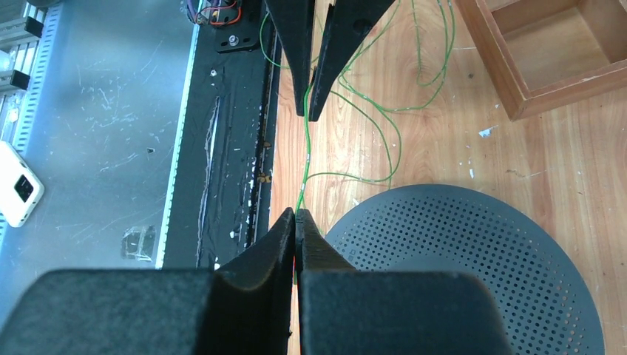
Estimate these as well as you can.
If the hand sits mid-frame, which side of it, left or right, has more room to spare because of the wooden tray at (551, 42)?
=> Left
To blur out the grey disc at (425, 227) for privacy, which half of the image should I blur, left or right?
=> Right
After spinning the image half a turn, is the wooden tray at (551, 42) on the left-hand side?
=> Yes
